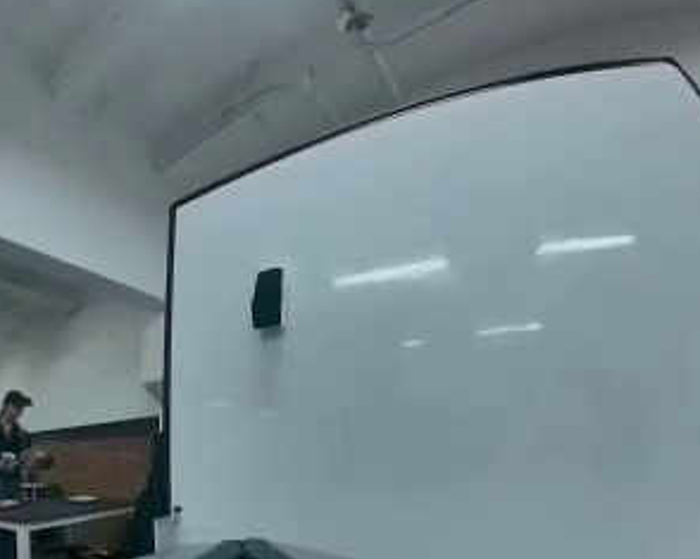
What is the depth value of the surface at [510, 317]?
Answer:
About 0.527 meters from the camera.
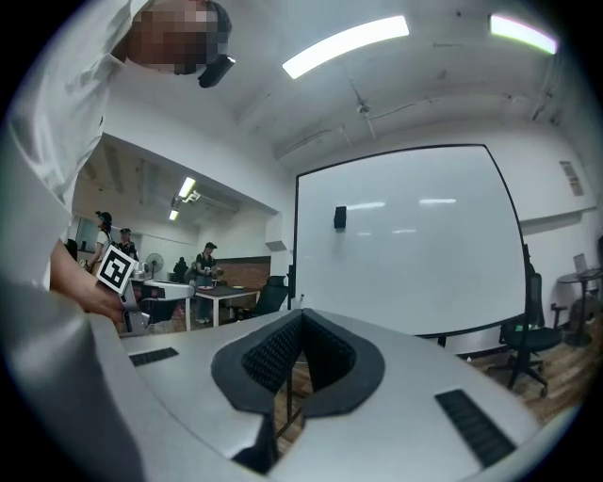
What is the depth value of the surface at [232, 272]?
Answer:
About 3.642 meters from the camera.
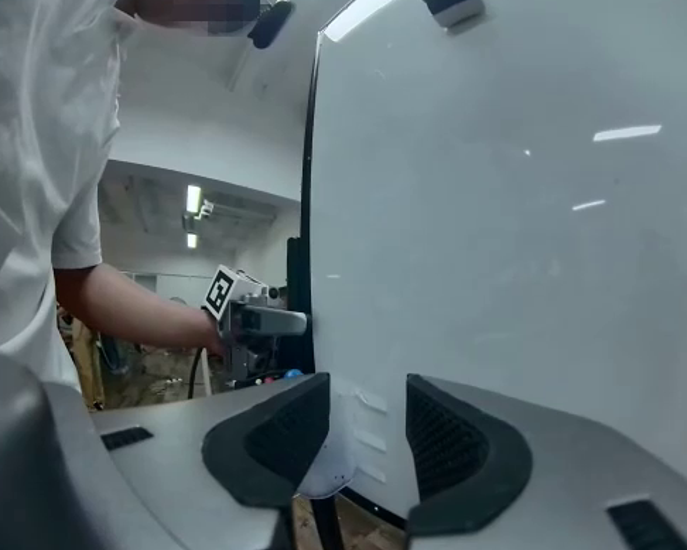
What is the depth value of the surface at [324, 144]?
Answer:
About 0.260 meters from the camera.
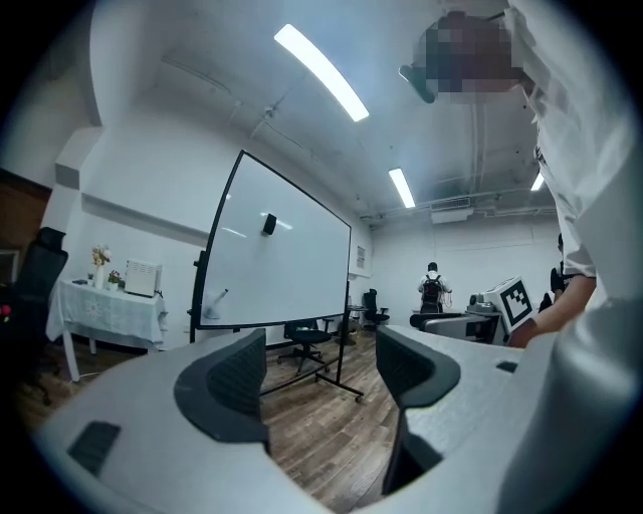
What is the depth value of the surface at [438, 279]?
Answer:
About 2.181 meters from the camera.
